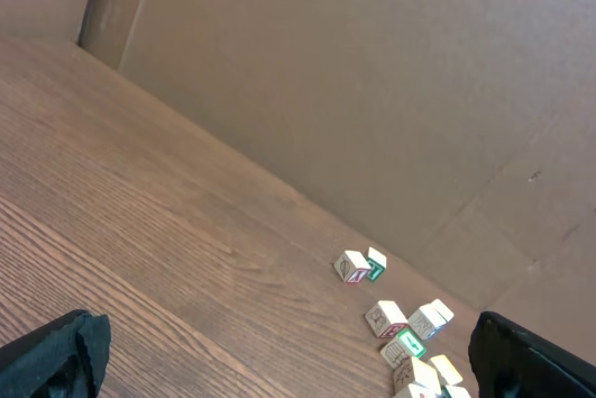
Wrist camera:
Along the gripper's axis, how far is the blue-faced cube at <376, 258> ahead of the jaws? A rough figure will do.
~35 cm.

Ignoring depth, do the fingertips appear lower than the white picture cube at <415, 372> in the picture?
No.

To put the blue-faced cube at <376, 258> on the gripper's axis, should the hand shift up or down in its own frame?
Down.

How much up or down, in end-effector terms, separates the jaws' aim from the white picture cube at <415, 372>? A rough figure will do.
Down by 23 cm.

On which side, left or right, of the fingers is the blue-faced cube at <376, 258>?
Right.

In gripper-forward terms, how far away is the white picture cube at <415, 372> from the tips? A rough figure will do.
~17 cm.

